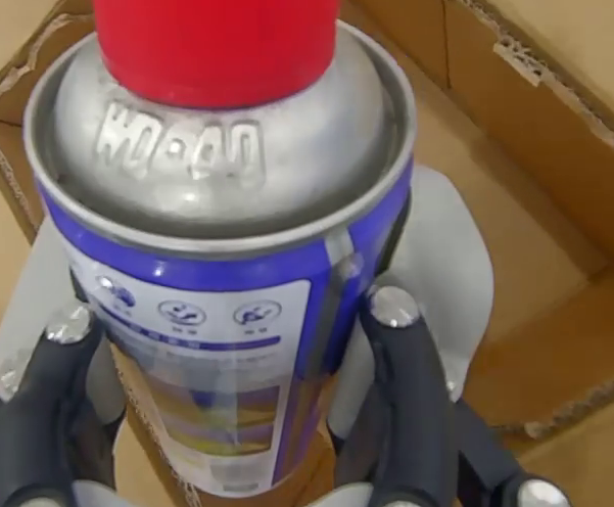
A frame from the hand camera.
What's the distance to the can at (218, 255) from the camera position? 6.2 centimetres
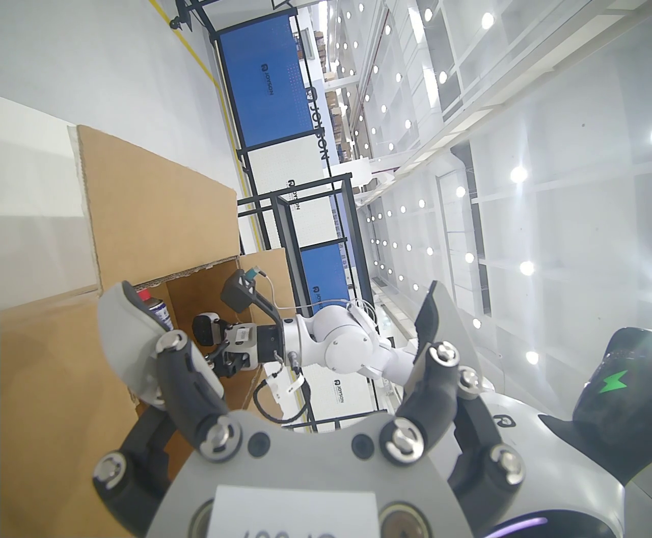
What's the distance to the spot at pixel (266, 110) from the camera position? 288.9 centimetres
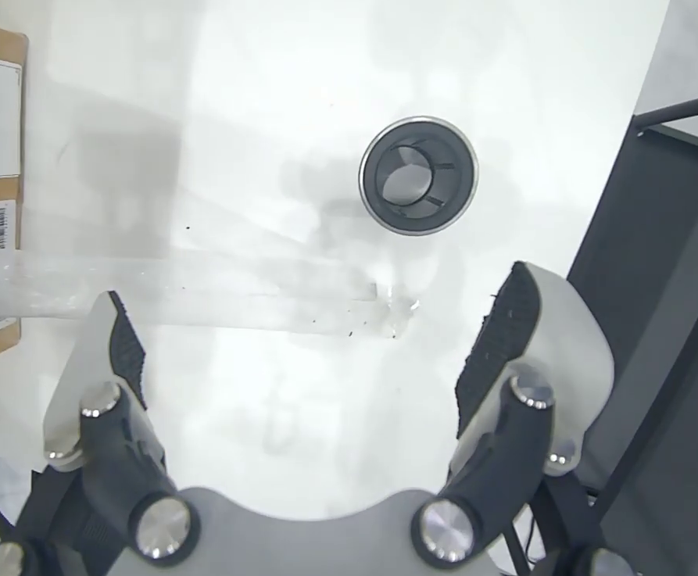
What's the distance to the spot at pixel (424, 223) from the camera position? 16.9 centimetres
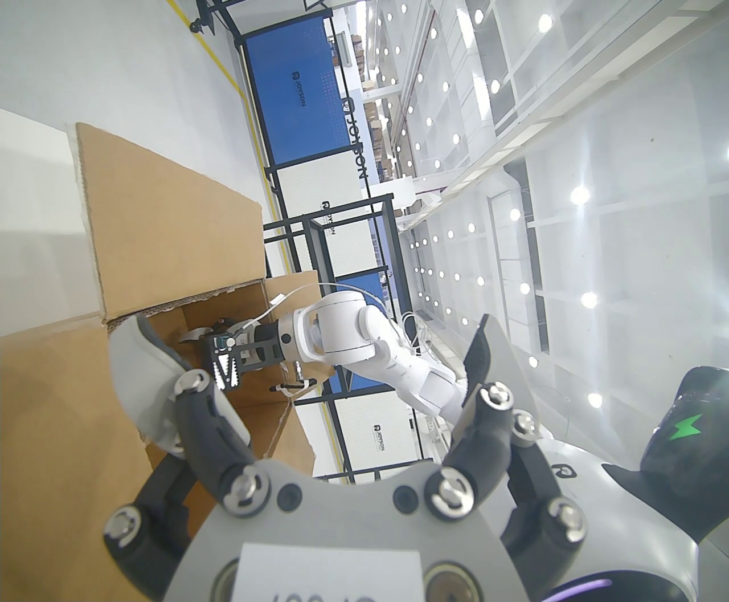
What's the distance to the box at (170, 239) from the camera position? 21.5 centimetres
